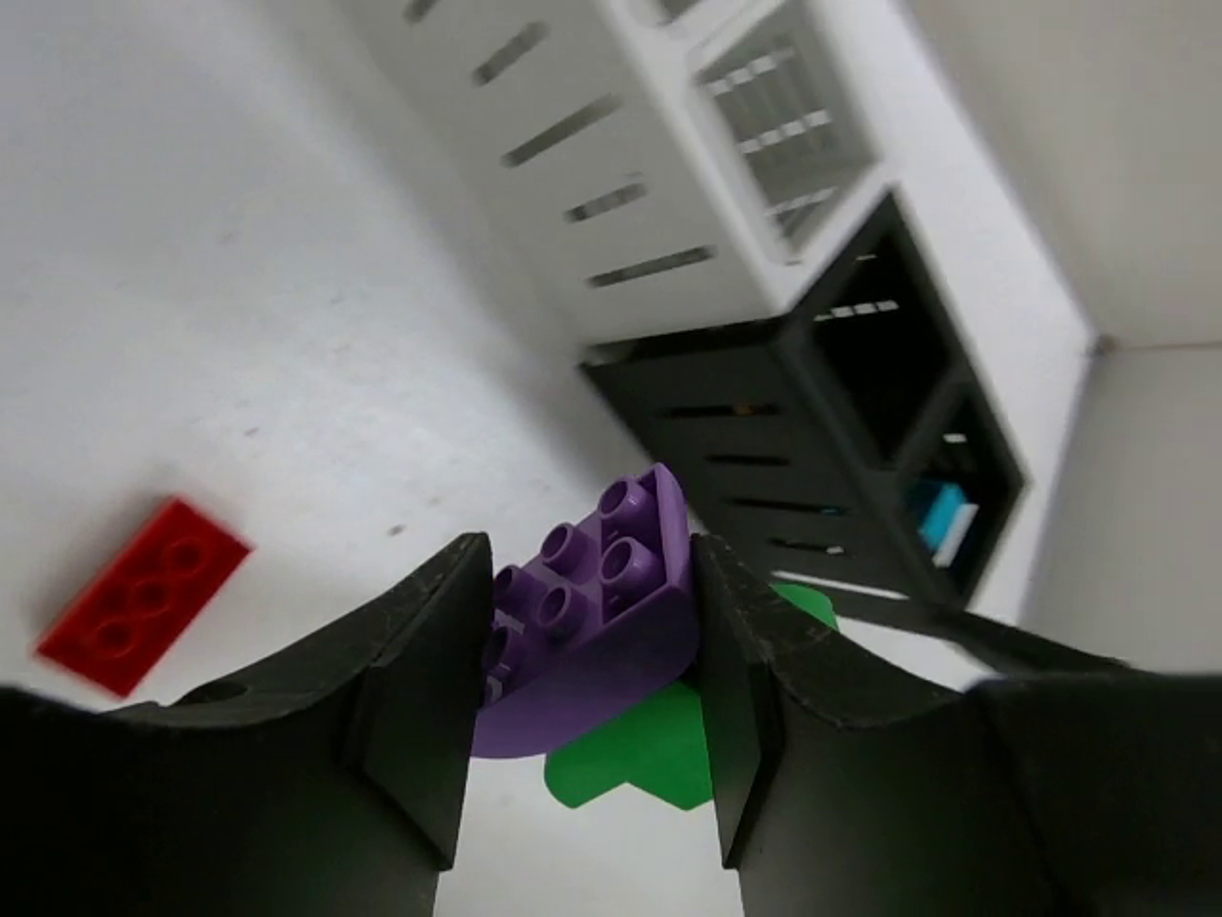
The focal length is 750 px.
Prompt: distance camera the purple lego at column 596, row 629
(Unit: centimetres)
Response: 12.9

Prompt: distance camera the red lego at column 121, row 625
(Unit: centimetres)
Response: 24.5

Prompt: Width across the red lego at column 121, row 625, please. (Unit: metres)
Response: 0.031

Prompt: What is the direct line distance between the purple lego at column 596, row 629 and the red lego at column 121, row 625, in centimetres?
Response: 20.0

